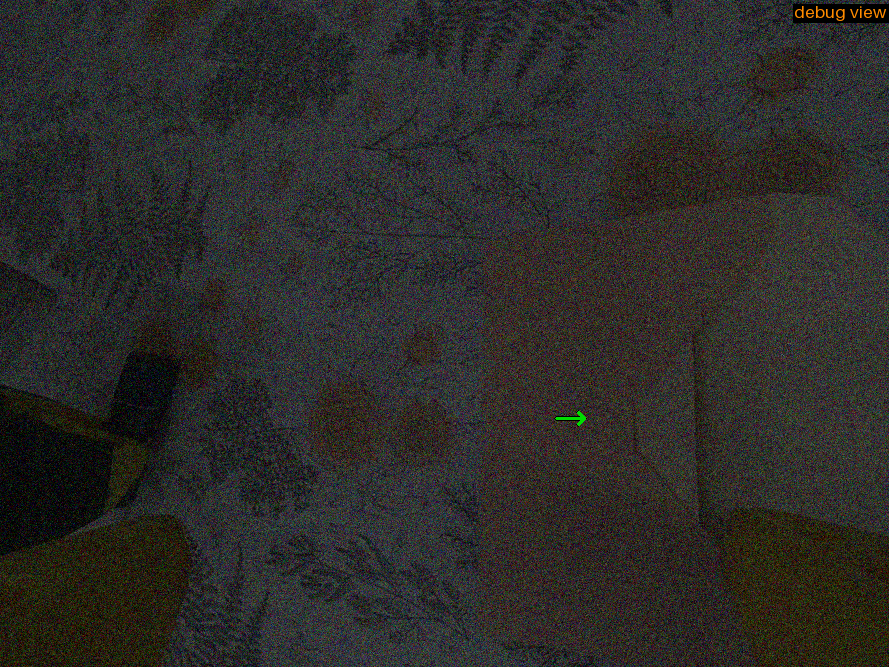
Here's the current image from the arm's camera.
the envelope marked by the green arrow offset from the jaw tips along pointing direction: 10 centimeters
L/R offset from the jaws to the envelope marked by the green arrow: right 5 centimeters
